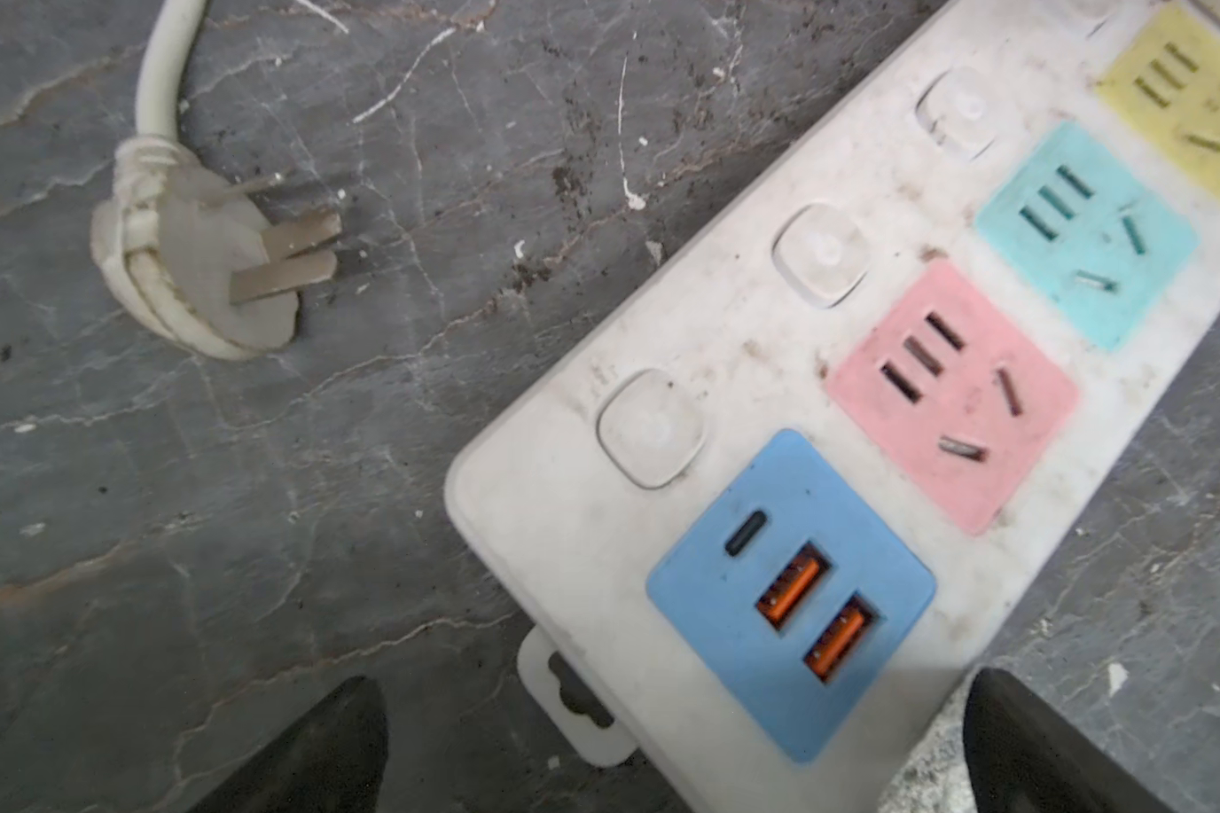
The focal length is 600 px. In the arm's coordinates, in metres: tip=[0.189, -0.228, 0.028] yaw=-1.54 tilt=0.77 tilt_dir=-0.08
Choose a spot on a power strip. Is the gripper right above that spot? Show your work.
Power strip: at (769, 507)
Spot straight below the gripper: (673, 721)
Error right in the image ≈ 0.014 m
Error up in the image ≈ 0.030 m
Image right, in the arm's axes = (cos(yaw), sin(yaw)) = (cos(-1.54), sin(-1.54)) = (0.031, -1.000)
Image up, in the arm's axes = (-sin(yaw), cos(yaw)) = (1.000, 0.031)
Move = error right · image right + error up · image up = 0.014 · (0.031, -1.000) + 0.030 · (1.000, 0.031) = (0.030, -0.013) m
Target = tip + move = (0.189, -0.228) + (0.030, -0.013) = (0.219, -0.241) m
Length of the move = √(0.030² + (-0.013)²) = 0.033 m
Lined up (within 0.02 m)? 0.033 ≥ 0.02, so no
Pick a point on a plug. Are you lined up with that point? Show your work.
Plug: at (207, 270)
Spot straight below the gripper: (673, 721)
Error right in the image ≈ -0.080 m
Error up in the image ≈ 0.067 m
Image right, in the arm's axes = (cos(yaw), sin(yaw)) = (cos(-1.54), sin(-1.54)) = (0.031, -1.000)
Image up, in the arm's axes = (-sin(yaw), cos(yaw)) = (1.000, 0.031)
Move = error right · image right + error up · image up = -0.080 · (0.031, -1.000) + 0.067 · (1.000, 0.031) = (0.065, 0.082) m
Target = tip + move = (0.189, -0.228) + (0.065, 0.082) = (0.254, -0.146) m
Length of the move = √(0.065² + 0.082²) = 0.105 m
Lined up (within 0.02 m)? 0.105 ≥ 0.02, so no
